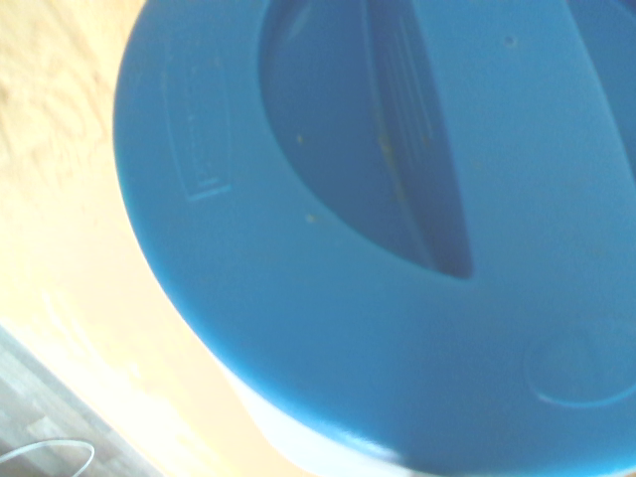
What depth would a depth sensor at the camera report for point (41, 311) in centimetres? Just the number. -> 43.1
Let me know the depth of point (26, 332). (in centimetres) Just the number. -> 43.8
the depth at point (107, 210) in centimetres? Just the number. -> 39.3
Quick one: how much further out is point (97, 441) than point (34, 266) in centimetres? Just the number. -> 136.4
